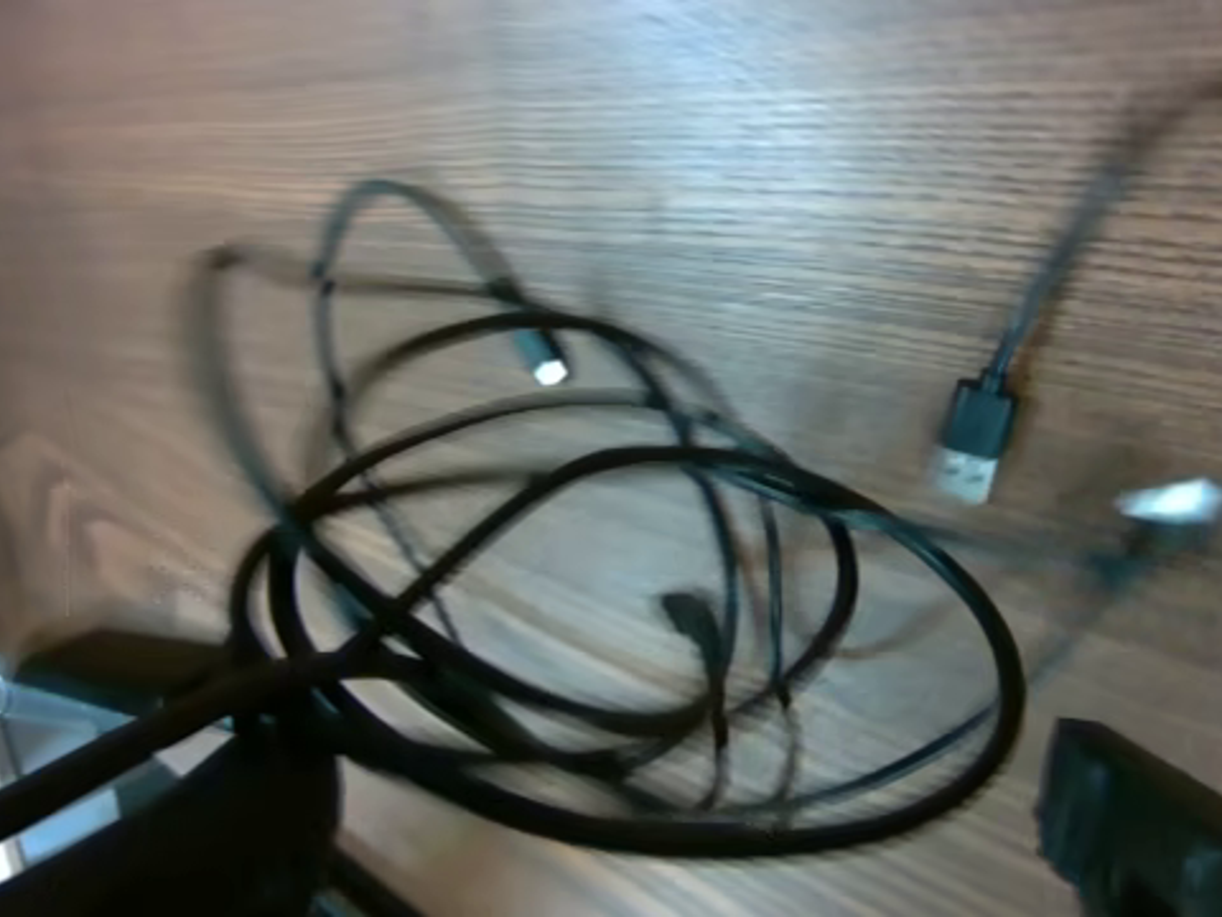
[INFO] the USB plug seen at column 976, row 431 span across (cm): 1.5
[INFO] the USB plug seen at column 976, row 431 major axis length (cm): 3.1
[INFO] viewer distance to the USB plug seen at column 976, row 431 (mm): 194
